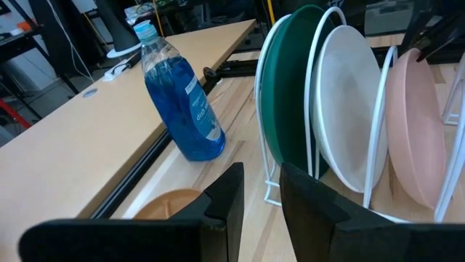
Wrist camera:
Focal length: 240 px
The distance separating the dark green plate near (285, 68) from the fingertips is 7.5 in.
Projected onto the approach axis, the distance from the fingertips to the white plate near (346, 71) comes to 9.1 in.
The lateral correction needed for the white plate near (346, 71) is to the right.
To line the gripper up with the white plate near (346, 71) in its own frame, it must move 1.0 in up.
